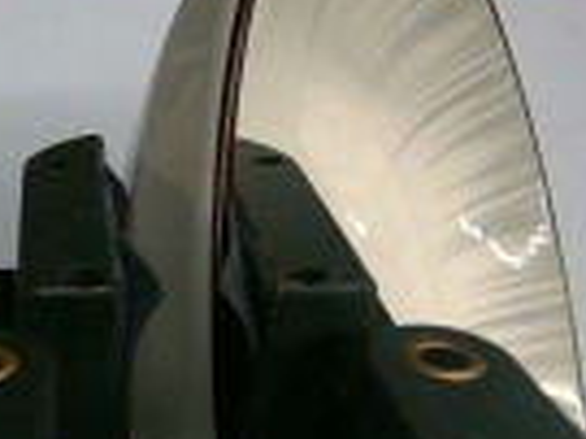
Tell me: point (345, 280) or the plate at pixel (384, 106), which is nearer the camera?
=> It's point (345, 280).
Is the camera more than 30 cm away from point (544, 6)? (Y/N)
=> Y.
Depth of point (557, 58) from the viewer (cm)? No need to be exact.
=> Looks like 52 cm.
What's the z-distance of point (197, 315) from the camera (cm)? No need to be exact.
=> It's 9 cm away.
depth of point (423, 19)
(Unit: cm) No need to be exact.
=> About 21 cm.
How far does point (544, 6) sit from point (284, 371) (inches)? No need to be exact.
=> My estimate is 20 in.
